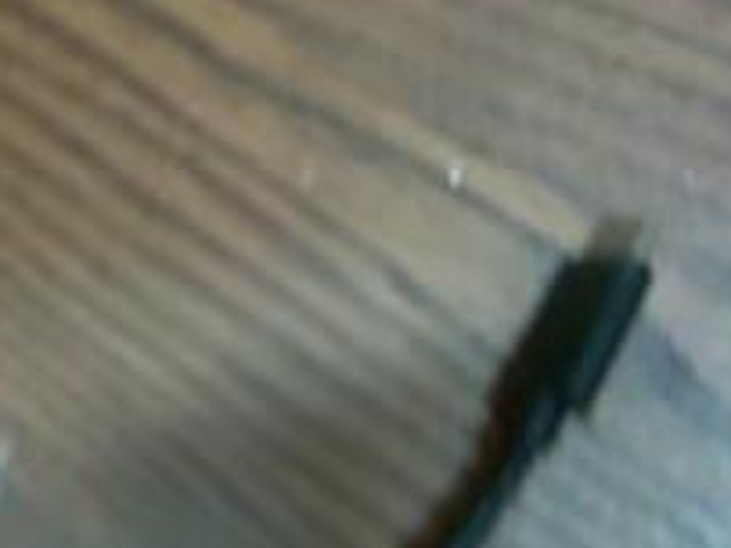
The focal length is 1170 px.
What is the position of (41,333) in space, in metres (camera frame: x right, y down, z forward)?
(-0.046, 0.008, 0.160)

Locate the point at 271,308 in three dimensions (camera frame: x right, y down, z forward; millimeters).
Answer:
(-13, 5, 161)

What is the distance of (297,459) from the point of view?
0.155 metres

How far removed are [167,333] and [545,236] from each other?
5.2 centimetres

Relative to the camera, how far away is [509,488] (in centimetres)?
15.4

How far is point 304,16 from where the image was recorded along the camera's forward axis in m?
0.171

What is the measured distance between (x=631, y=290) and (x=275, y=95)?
0.054 m

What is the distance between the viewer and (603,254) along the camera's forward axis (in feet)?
0.530

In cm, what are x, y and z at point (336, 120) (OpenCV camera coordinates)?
(-0.5, -2.1, 16.7)

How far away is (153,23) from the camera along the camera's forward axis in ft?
0.564

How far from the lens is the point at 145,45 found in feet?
0.561

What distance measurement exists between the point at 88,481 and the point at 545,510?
0.195 ft

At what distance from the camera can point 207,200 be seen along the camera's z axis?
6.49 inches

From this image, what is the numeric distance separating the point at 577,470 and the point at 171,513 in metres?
0.052

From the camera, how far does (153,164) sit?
0.546 ft

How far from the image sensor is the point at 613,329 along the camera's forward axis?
159 mm

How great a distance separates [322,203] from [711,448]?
0.190 feet
